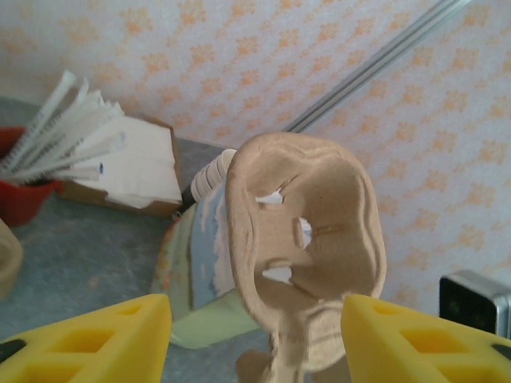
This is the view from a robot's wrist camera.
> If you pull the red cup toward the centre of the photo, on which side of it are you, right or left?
Right.
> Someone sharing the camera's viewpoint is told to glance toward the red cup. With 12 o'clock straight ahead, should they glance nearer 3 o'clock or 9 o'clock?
9 o'clock.
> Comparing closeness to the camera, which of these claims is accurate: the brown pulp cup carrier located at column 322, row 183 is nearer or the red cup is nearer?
The brown pulp cup carrier is nearer.
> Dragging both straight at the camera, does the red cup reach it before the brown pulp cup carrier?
No.
